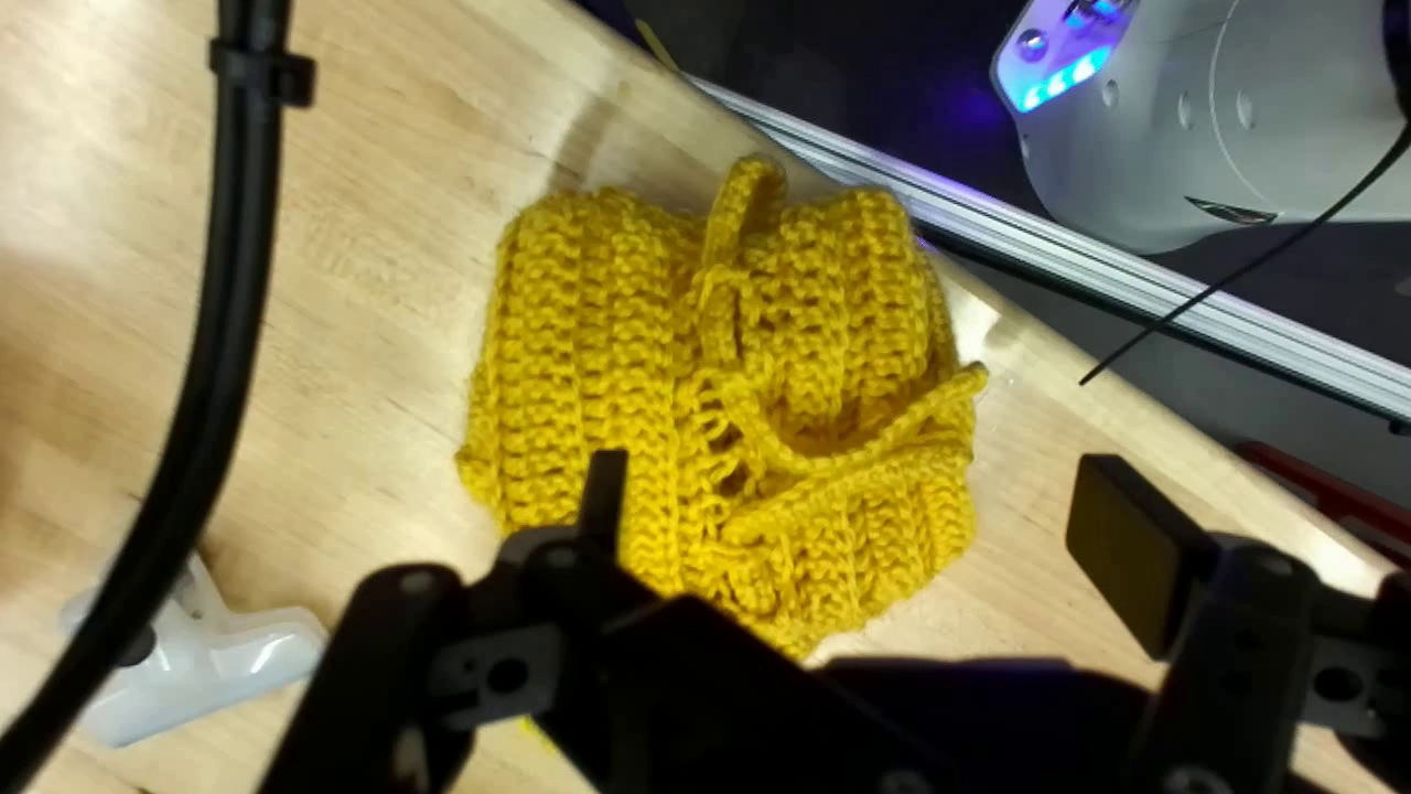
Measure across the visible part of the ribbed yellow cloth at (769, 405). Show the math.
Real span ≈ 15.4 cm
Edges: (483, 348), (970, 446)
Apparent span = sqrt((970 - 483)^2 + (446 - 348)^2) = 497 px
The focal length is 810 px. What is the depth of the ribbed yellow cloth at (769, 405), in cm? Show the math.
Distance from the camera = focal length * real span / apparent span = 810 * 15.4 / 497 = 25.1 cm
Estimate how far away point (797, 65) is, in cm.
44.1
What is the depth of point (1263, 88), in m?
0.281
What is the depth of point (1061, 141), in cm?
40.9
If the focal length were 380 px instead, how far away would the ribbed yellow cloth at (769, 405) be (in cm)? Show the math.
Distance from the camera = focal length * real span / apparent span = 380 * 15.4 / 497 = 11.8 cm
